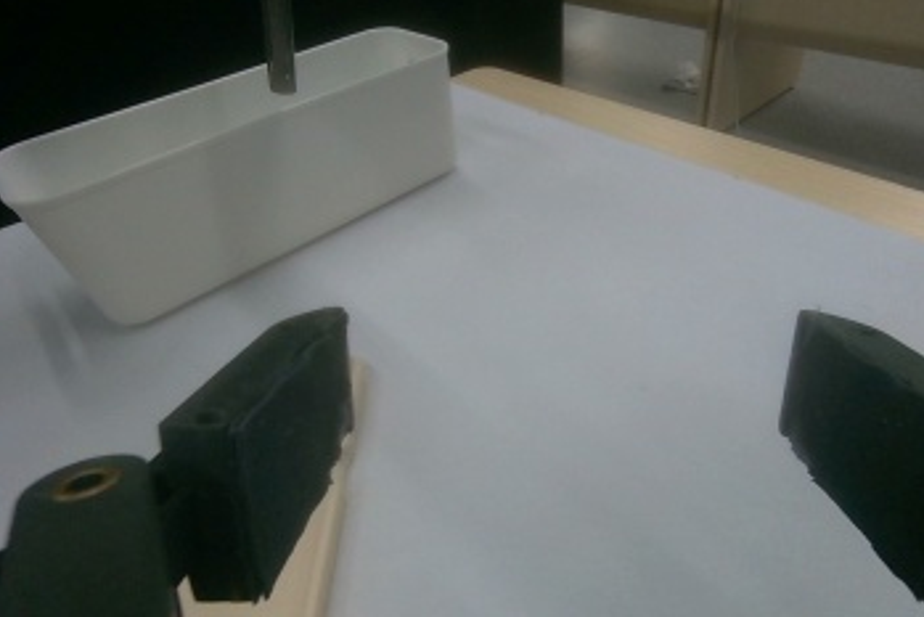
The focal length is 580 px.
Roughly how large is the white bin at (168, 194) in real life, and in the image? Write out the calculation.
True size ~ 25.6 cm
Opposite edges: (46, 243), (449, 113)
Size in the image = sqrt((449 - 46)**2 + (243 - 113)**2) = 423 px
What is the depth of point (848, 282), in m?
0.33
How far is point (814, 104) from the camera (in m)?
2.01
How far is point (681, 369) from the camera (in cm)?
28.9
